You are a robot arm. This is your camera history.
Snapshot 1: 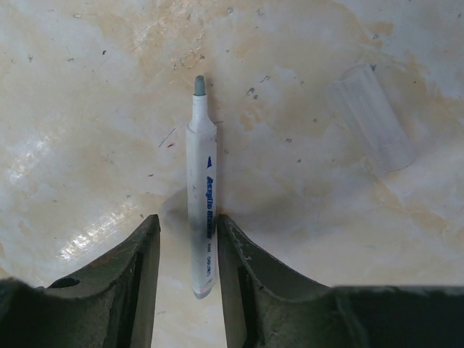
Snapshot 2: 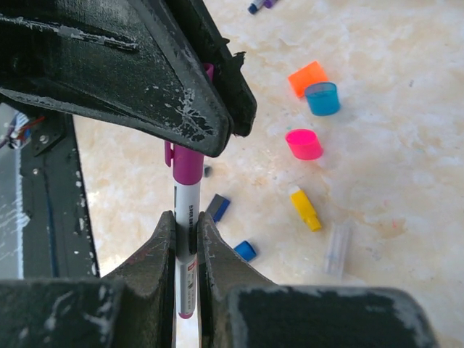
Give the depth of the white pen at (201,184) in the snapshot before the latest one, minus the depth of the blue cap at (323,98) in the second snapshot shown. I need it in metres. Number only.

-0.138

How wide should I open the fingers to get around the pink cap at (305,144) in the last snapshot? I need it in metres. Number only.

0.025

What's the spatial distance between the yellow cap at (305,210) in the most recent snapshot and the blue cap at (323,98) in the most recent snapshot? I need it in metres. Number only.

0.098

